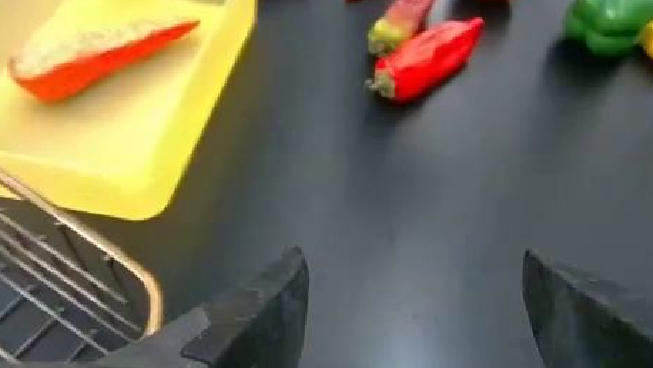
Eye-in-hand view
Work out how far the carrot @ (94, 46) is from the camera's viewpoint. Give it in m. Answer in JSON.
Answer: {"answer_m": 0.374}
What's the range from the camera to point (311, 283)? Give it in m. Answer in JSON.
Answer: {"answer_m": 0.302}
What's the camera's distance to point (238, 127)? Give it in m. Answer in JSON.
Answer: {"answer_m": 0.372}
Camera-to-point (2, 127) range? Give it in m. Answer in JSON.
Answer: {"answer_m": 0.361}
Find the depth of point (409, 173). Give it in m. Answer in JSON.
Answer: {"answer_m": 0.352}
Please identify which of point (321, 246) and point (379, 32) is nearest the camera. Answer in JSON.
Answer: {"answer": "point (321, 246)"}
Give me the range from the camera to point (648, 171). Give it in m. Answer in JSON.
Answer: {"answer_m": 0.360}
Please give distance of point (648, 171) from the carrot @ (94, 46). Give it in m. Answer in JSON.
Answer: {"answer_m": 0.457}
